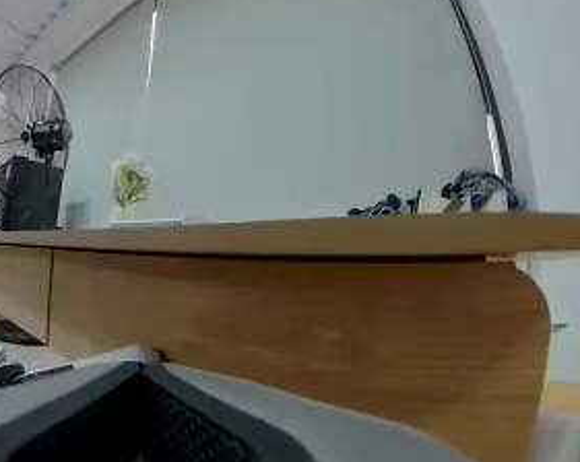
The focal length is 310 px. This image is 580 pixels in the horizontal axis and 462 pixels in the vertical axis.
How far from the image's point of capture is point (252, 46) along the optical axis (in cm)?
153.9

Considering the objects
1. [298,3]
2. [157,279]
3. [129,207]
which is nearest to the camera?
[157,279]

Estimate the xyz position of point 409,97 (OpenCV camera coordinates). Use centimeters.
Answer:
(49.8, -50.4, 125.4)

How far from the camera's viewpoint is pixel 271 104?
1.474 m

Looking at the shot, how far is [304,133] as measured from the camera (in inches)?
55.45

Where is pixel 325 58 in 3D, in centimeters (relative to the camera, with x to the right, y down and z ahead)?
(20.4, -76.9, 138.9)

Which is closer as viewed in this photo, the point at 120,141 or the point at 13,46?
the point at 120,141

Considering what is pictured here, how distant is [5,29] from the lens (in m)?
2.000

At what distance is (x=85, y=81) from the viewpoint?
2190mm

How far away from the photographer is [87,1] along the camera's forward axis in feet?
6.324

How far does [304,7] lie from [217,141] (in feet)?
2.702

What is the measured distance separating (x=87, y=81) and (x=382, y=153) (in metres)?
2.504

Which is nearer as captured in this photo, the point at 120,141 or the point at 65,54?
the point at 120,141

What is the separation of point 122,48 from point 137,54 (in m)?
0.259

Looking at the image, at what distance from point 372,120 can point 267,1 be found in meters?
0.923

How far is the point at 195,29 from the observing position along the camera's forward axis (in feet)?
5.594

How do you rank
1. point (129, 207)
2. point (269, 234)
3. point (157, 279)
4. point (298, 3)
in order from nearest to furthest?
point (269, 234) → point (157, 279) → point (129, 207) → point (298, 3)

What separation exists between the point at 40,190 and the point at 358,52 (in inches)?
74.79

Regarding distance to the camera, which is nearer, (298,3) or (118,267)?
(118,267)

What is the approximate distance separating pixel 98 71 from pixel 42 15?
3.736 ft

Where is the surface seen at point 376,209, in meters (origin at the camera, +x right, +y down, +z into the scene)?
(0.269, -0.065, 1.030)

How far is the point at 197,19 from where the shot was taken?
170.7 cm

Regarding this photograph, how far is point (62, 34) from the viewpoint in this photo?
2.194 meters
